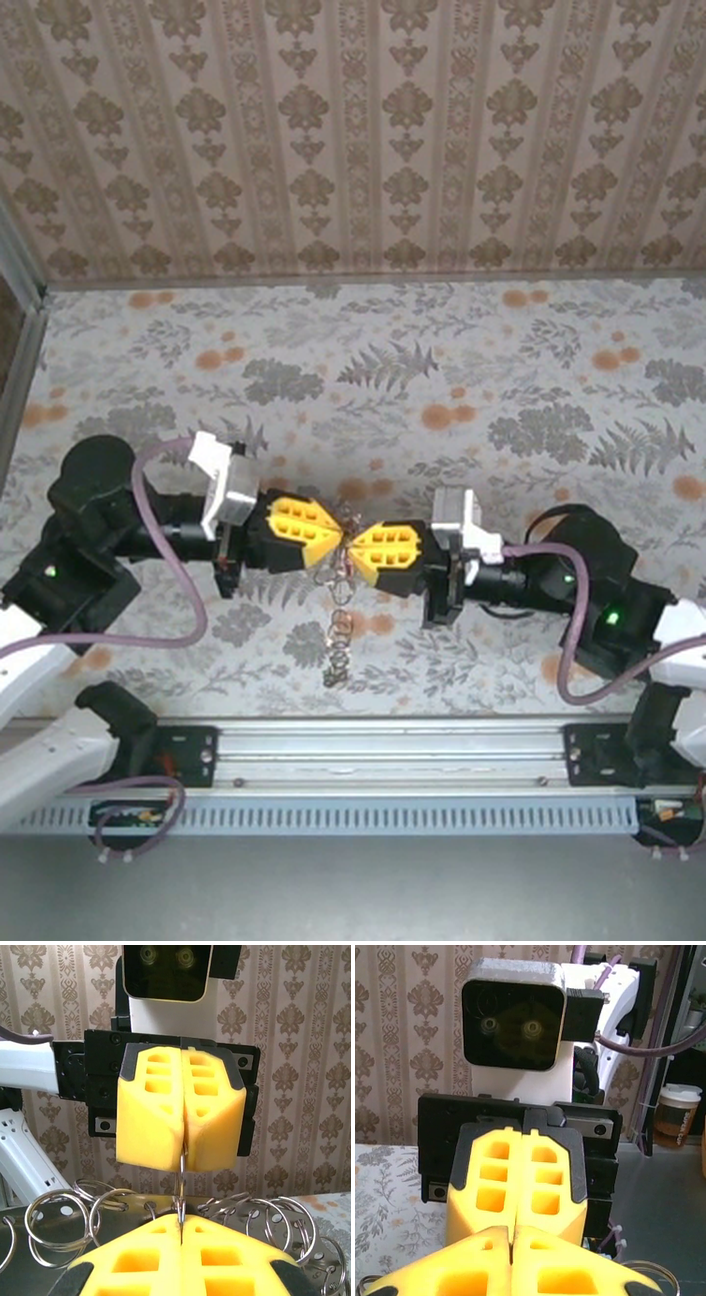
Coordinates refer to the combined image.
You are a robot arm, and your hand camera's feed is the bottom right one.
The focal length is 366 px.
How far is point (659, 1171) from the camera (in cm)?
75.1
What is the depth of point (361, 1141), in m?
0.838
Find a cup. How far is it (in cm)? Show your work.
Position in the image: (673, 1114)
Edge pixels: (666, 1134), (684, 1084)
Span in pixels = sqrt((684 - 666)^2 + (1134 - 1084)^2) = 53 px
Actual span ≈ 11.7 cm
Distance from the camera = focal length * actual span / span in pixels = 366 * 11.7 / 53 = 80.8 cm
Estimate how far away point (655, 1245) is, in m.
0.565
